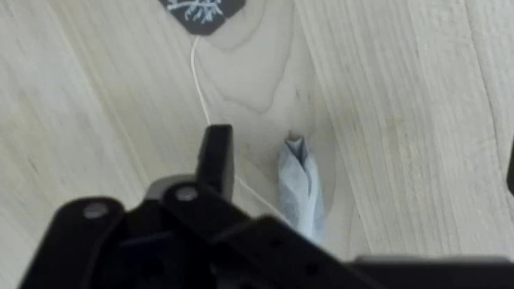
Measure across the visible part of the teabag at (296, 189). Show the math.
Actual size ≈ 1.9 cm
Endpoints: (277, 191), (321, 187)
Size in pixels = √((321 − 277)² + (191 − 187)²) = 44 px
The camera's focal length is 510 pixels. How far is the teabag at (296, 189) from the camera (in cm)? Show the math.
Depth = focal length × actual size ÷ size in pixels = 510 × 1.9 ÷ 44 = 22.0 cm
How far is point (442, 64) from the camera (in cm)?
21.2
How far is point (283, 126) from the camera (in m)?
0.214
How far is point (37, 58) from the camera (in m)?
0.193
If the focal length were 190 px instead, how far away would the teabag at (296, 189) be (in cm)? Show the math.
Depth = focal length × actual size ÷ size in pixels = 190 × 1.9 ÷ 44 = 8.2 cm
